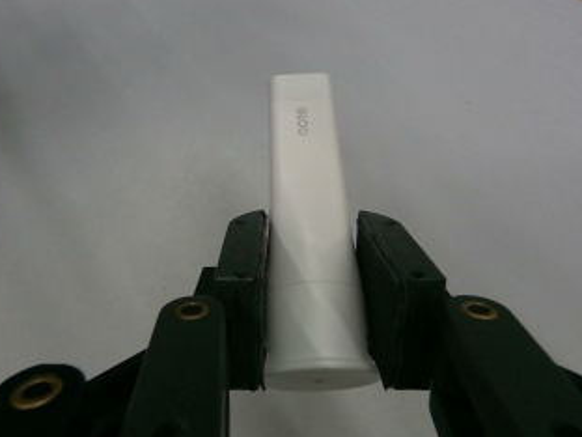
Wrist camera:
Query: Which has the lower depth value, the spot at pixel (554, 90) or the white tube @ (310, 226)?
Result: Going with the white tube @ (310, 226).
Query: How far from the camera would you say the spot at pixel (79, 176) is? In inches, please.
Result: 7.2 in.
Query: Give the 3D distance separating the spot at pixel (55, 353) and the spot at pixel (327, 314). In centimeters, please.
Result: Looks like 11.7 cm.
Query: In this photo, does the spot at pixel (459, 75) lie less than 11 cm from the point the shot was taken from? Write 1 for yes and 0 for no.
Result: 0
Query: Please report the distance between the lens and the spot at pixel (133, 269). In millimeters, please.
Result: It's 161 mm away.
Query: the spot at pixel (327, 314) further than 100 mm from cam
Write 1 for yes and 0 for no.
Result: 0
